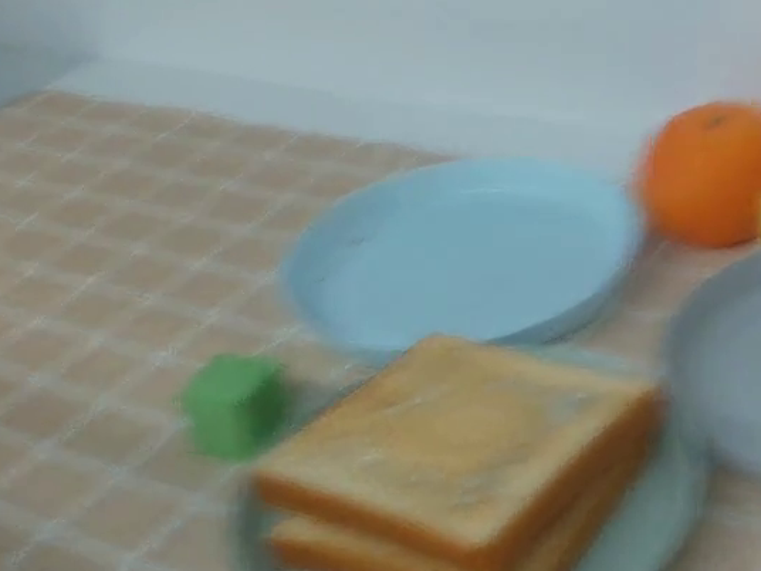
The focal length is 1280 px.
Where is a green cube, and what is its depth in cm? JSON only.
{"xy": [232, 394], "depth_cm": 56.5}
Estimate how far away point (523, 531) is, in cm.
45.6
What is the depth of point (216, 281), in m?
0.713
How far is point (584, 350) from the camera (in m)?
0.606
